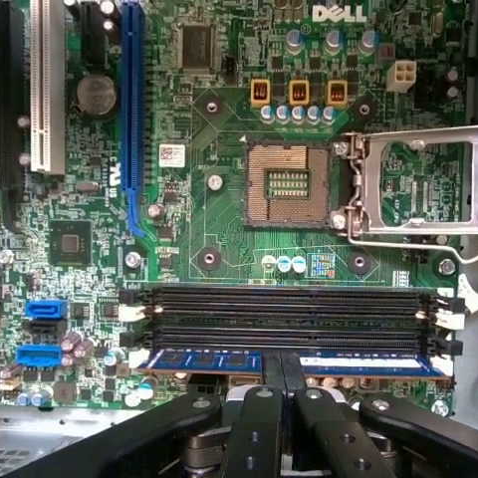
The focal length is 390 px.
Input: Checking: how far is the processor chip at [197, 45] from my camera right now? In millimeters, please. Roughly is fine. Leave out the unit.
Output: 192
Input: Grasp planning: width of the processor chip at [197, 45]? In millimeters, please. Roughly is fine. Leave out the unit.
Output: 16
